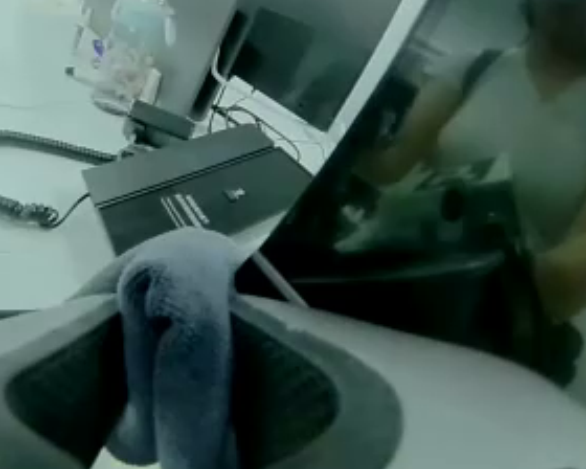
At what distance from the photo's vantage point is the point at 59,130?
0.906ft

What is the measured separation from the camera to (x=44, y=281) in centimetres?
16.8

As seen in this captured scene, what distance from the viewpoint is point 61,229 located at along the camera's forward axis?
0.201 m

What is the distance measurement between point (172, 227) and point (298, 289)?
141 millimetres

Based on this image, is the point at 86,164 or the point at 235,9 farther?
the point at 235,9

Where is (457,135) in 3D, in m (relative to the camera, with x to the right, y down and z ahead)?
(0.048, -0.025, 0.090)

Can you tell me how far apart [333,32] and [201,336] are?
0.492 m

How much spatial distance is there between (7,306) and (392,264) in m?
0.198

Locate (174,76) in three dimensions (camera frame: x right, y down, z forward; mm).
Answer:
(-181, -253, 442)

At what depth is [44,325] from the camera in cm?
6.7

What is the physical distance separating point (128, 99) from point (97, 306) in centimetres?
39.7

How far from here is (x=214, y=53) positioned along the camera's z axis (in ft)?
1.278

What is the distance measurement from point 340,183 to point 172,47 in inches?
19.04

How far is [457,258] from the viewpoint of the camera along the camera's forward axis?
9.4cm

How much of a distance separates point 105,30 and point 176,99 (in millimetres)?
452

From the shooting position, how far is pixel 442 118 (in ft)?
0.299

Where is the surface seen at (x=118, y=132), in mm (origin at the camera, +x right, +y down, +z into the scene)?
(-221, -125, 349)

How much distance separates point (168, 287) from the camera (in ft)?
0.284

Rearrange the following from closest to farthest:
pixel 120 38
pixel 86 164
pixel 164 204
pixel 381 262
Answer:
pixel 381 262, pixel 164 204, pixel 86 164, pixel 120 38

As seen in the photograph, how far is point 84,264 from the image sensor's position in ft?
0.645

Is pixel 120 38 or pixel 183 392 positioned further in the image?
pixel 120 38

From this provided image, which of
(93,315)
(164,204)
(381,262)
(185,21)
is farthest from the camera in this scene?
(185,21)

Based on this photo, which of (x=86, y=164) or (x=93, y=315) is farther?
(x=86, y=164)
